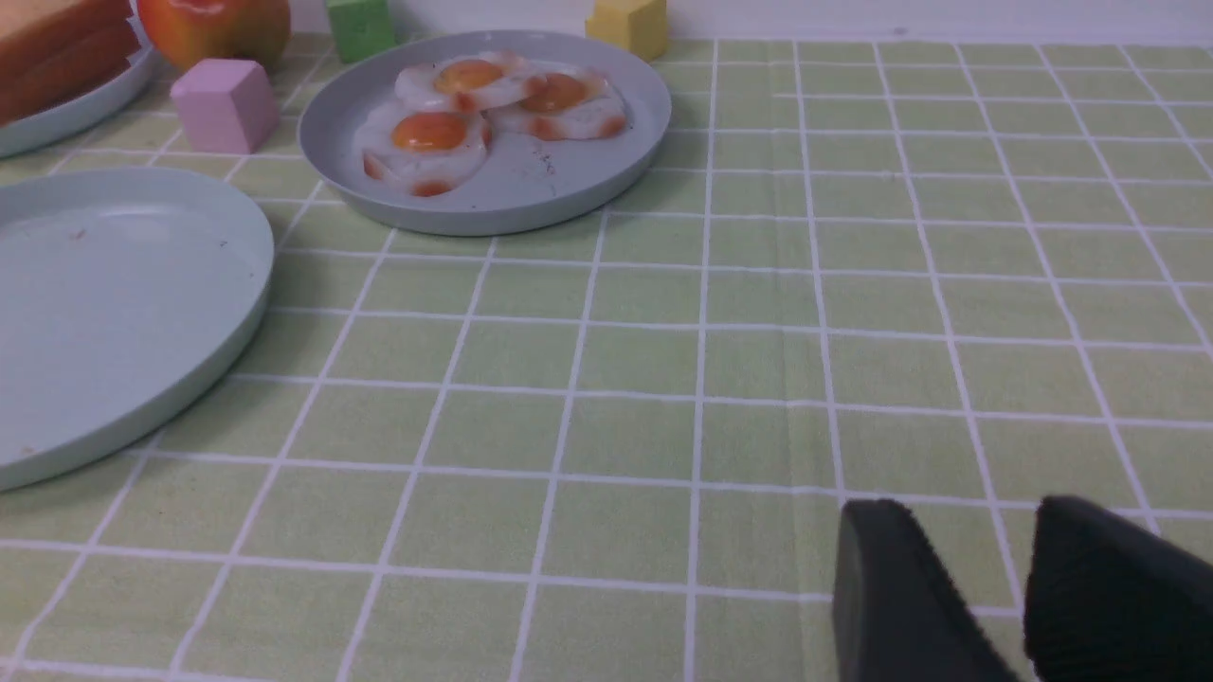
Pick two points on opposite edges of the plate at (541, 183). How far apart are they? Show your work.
True span ≈ 18.2 cm
Edges: (302, 151), (670, 115)
Span in the image = √((670 − 302)² + (151 − 115)²) = 370 px
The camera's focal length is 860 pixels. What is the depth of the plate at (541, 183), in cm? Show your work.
Distance from the camera = focal length × true span ÷ span in the image = 860 × 18.2 ÷ 370 = 42.3 cm
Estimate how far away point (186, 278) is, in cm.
37.0
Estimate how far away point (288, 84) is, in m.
0.506
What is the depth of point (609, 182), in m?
0.393
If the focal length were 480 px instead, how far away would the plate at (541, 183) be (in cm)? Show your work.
Distance from the camera = focal length × true span ÷ span in the image = 480 × 18.2 ÷ 370 = 23.6 cm
